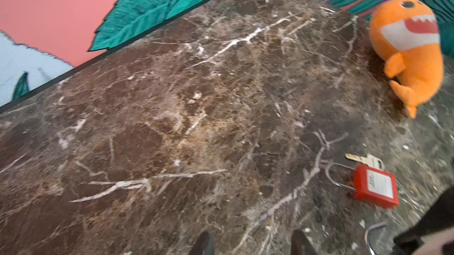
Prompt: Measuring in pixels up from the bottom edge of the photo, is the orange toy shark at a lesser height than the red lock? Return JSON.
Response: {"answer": "no"}

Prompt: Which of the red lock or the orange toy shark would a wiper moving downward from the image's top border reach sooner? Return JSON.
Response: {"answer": "the orange toy shark"}

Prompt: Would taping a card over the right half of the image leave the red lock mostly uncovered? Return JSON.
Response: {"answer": "no"}

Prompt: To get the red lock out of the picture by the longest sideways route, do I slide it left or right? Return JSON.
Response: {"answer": "left"}

